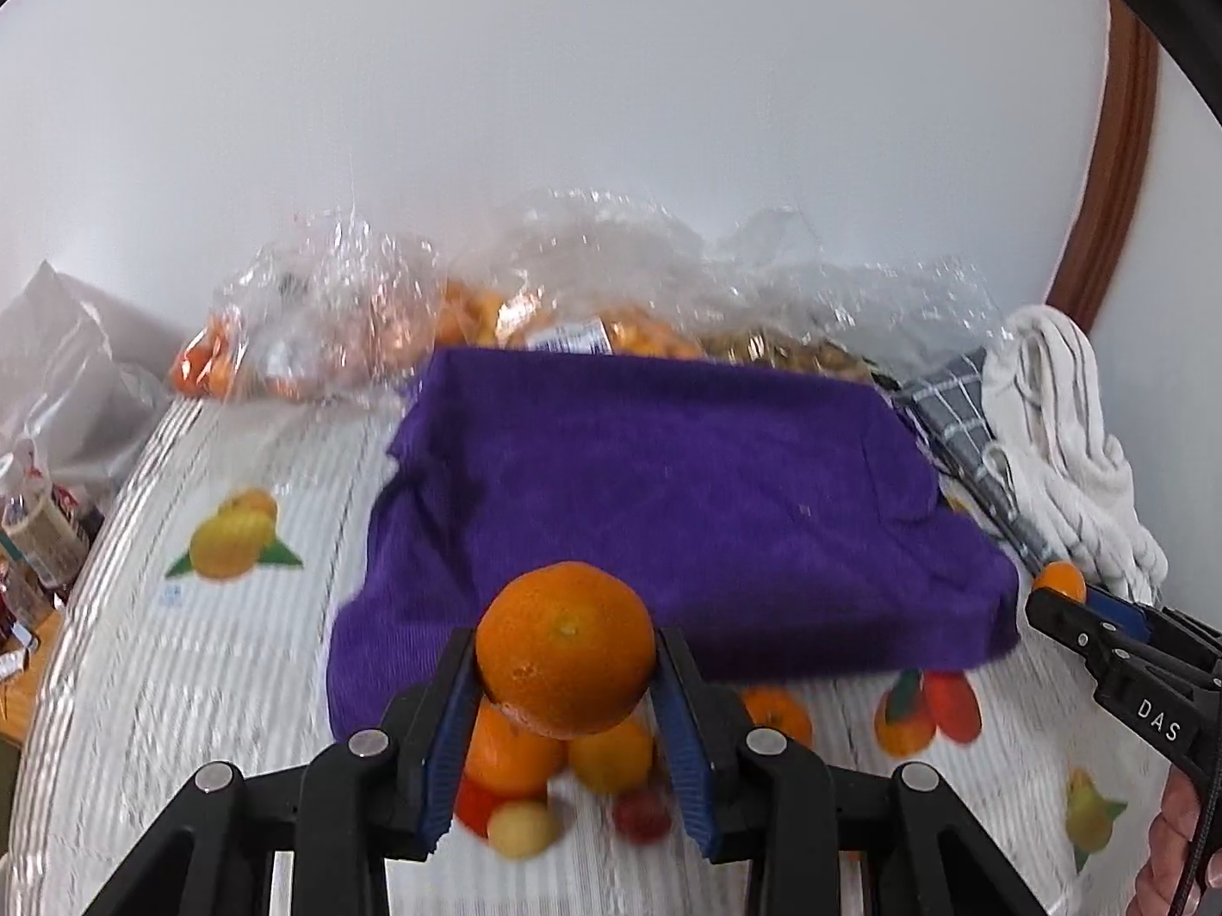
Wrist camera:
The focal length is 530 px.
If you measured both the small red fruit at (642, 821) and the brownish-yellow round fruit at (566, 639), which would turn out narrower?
small red fruit

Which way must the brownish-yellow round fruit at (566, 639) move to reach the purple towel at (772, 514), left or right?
right

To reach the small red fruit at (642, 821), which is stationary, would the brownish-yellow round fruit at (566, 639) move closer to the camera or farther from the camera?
farther

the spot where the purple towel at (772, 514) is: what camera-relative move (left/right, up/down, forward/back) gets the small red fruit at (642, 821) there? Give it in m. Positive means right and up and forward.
[0.094, 0.112, 0.129]

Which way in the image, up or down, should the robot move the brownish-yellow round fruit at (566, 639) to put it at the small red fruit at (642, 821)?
down

